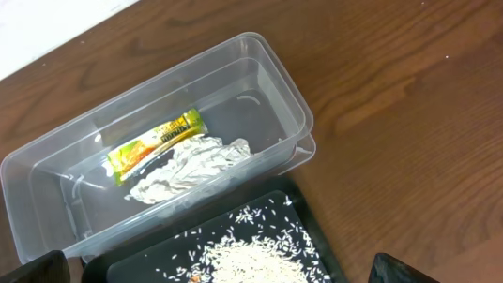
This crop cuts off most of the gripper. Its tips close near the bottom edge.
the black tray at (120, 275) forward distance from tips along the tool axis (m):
0.214
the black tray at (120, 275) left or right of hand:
left
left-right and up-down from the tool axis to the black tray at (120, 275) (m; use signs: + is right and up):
[-0.118, -0.208]
